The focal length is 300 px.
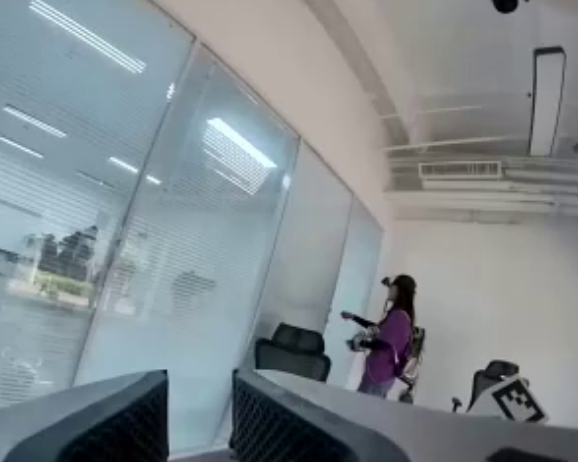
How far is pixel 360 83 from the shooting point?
3195mm

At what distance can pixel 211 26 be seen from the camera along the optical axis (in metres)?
1.42

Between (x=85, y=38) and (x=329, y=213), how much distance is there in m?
2.16

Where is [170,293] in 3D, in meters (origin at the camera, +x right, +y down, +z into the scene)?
(-0.559, 0.309, 1.325)

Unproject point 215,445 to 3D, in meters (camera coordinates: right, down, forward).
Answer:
(-0.401, 1.409, 1.655)

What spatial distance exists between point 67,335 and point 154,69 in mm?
1244

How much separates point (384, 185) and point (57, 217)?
3732mm

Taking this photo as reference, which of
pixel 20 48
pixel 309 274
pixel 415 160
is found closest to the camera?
pixel 20 48

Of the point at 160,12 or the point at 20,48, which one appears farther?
the point at 160,12

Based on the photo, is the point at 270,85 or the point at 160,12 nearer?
the point at 160,12

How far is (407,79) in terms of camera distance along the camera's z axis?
2924 mm

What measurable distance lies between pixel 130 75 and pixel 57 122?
1.316 feet

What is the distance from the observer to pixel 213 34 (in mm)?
1439

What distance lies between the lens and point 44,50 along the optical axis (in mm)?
748

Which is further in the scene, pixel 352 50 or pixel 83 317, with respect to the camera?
pixel 352 50

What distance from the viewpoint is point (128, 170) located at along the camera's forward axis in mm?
1105

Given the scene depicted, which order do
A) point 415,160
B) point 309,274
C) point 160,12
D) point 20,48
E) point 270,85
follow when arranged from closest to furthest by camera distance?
point 20,48 < point 160,12 < point 270,85 < point 309,274 < point 415,160

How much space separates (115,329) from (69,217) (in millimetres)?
530

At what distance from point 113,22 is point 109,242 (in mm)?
979

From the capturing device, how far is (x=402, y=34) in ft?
8.01

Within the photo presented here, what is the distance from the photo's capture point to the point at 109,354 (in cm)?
106.6

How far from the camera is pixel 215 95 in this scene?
1487 millimetres

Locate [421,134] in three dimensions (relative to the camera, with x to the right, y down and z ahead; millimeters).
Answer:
(1707, -1185, 3720)
